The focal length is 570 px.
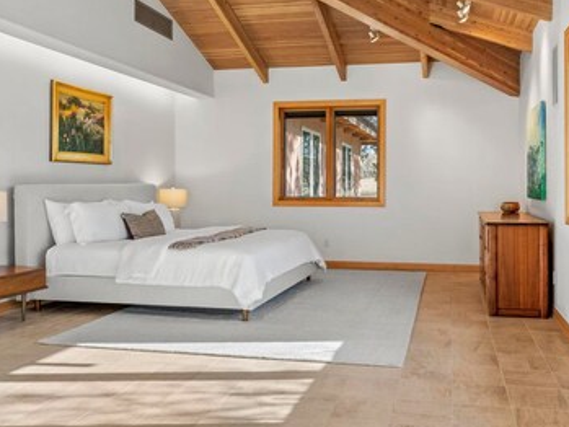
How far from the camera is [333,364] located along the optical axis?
3.70 meters

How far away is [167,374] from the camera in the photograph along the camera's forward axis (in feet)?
12.0

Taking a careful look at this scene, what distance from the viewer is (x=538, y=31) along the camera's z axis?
526 centimetres

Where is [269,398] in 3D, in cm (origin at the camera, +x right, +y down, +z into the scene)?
(-7, 100, 317)

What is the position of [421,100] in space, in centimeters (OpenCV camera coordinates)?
(188, -155, 758)

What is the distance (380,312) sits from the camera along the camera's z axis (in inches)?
202

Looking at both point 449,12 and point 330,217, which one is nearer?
point 449,12

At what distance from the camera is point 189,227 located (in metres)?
8.65

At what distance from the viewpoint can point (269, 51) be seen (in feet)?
25.7

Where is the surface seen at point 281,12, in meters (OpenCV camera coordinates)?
(-0.03, -2.47, 6.93)

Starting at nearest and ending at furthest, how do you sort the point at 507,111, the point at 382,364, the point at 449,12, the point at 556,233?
the point at 382,364, the point at 556,233, the point at 449,12, the point at 507,111

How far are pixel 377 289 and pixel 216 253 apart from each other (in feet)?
6.74

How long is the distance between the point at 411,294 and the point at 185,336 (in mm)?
2516

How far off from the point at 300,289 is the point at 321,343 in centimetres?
214

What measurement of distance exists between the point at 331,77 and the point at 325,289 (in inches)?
127

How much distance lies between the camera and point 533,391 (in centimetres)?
306

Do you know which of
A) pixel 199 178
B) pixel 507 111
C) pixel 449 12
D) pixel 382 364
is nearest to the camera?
pixel 382 364

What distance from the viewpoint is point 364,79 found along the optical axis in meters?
7.81

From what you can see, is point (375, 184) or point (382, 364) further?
point (375, 184)

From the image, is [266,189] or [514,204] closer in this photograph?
[514,204]

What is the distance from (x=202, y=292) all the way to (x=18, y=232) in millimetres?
1820

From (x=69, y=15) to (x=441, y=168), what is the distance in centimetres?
475

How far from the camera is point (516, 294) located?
4797mm
